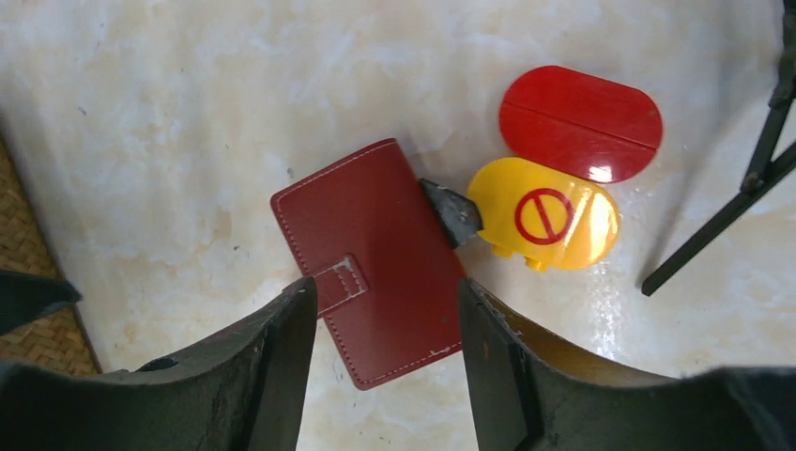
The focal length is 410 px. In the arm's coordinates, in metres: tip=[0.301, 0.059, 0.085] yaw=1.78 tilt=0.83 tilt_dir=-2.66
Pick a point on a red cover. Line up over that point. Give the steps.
Red cover: pixel (360, 225)
Going straight down, the gripper lands at: (414, 265)
Offset right in the image: about -0.025 m
Offset up in the image: about 0.018 m
Image right, in the arm's axes = (cos(yaw), sin(yaw)) = (cos(1.78), sin(1.78)) = (-0.208, 0.978)
Image up, in the arm's axes = (-sin(yaw), cos(yaw)) = (-0.978, -0.208)
Move = offset right * image right + offset up * image up = -0.025 * (-0.208, 0.978) + 0.018 * (-0.978, -0.208) = (-0.012, -0.028) m
Goal = tip + move = (0.301, 0.059) + (-0.012, -0.028) = (0.289, 0.031) m
Length of the move = sqrt((-0.012)^2 + (-0.028)^2) = 0.030 m
Lined up before the move (within 0.02 m)? 0.030 >= 0.02, so no
